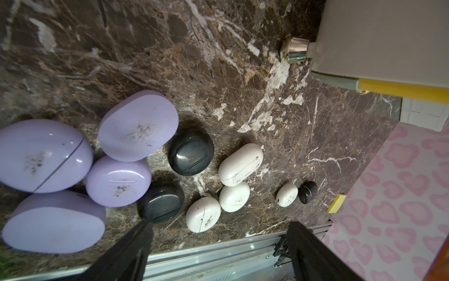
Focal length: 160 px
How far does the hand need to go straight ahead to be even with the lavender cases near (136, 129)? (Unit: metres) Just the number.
0.043
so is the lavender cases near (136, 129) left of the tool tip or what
yes
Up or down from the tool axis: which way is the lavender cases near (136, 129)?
up
